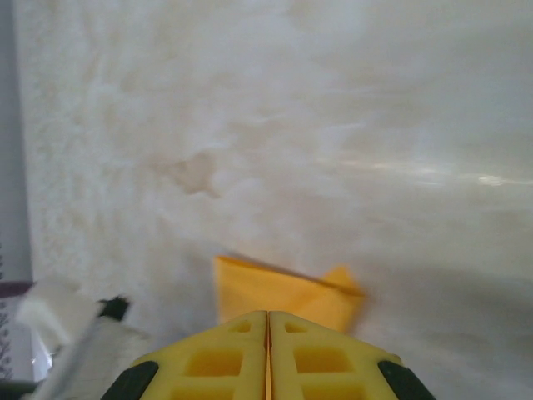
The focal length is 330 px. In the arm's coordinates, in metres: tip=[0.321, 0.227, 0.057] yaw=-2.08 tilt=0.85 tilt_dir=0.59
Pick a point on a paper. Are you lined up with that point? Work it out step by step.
Paper: at (279, 287)
Spot straight below the gripper: (357, 285)
Gap right in the image ~ -0.035 m
Gap up in the image ~ -0.008 m
Image right, in the arm's axes = (cos(yaw), sin(yaw)) = (cos(-2.08), sin(-2.08)) = (-0.487, -0.873)
Image up, in the arm's axes = (-sin(yaw), cos(yaw)) = (0.873, -0.487)
Move = gap right * image right + gap up * image up = -0.035 * (-0.487, -0.873) + (-0.008) * (0.873, -0.487) = (0.010, 0.034) m
New position = tip + move = (0.321, 0.227) + (0.010, 0.034) = (0.331, 0.261) m
Length of the move = sqrt(0.010**2 + 0.034**2) = 0.035 m
Lined up (within 0.02 m)? 0.035 >= 0.02, so no
